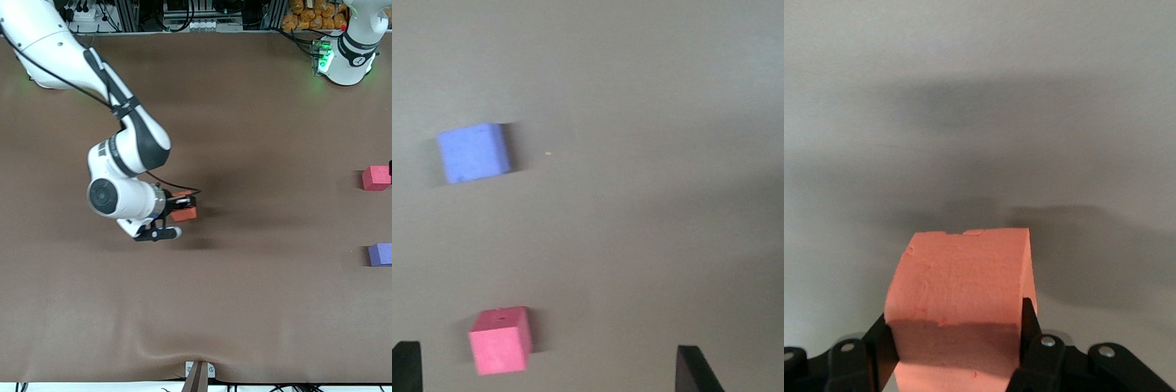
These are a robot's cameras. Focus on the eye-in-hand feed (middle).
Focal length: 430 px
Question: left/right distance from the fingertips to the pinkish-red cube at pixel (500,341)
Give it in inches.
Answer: left by 3.3

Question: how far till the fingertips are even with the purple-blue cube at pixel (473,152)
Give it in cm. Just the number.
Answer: 32.9

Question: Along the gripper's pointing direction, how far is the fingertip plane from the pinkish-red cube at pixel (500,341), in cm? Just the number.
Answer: 35.3

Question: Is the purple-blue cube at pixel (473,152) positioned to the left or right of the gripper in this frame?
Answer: left

